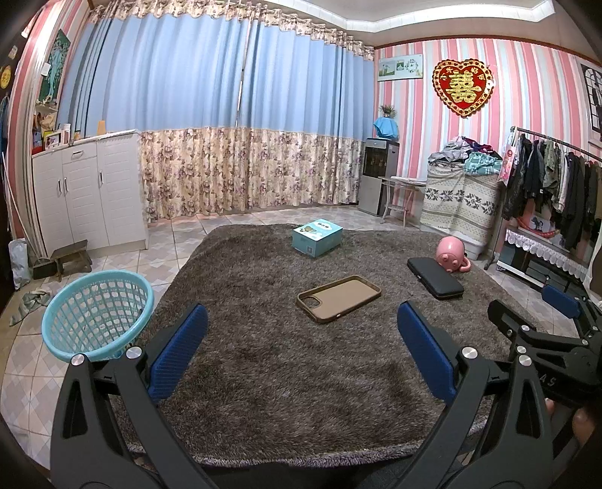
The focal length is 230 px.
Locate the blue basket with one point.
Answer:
(96, 313)

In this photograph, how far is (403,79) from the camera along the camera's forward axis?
2.400 metres

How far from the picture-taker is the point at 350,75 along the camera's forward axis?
2541mm

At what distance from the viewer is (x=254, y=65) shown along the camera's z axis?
1947mm

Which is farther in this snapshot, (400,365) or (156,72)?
(156,72)

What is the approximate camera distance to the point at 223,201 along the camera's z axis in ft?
7.854

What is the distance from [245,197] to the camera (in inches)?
98.74

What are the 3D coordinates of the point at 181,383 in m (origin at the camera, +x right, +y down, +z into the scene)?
(-0.132, 0.160, 0.198)

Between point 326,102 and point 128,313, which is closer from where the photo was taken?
point 128,313

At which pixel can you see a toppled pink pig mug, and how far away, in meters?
(451, 255), 0.469 meters

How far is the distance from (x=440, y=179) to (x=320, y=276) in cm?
213.3

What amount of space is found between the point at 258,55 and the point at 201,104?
0.851m

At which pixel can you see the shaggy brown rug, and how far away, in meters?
(286, 375), 0.236 meters

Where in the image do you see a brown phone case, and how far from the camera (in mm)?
(338, 298), 385 mm

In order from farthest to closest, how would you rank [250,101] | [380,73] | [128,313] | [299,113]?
[380,73] → [299,113] → [250,101] → [128,313]

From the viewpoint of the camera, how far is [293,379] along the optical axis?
231 mm

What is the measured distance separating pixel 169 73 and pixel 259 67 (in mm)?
977

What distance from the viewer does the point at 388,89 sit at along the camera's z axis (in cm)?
265.6

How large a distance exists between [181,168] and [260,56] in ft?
4.882

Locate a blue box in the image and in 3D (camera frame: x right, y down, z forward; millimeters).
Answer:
[317,236], at (38, -8, 518)

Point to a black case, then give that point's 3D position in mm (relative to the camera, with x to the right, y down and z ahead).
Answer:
[435, 278], at (287, 81, 432)

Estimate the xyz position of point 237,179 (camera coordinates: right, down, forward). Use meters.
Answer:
(-0.678, -0.650, 2.382)

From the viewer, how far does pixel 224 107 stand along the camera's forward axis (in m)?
2.003
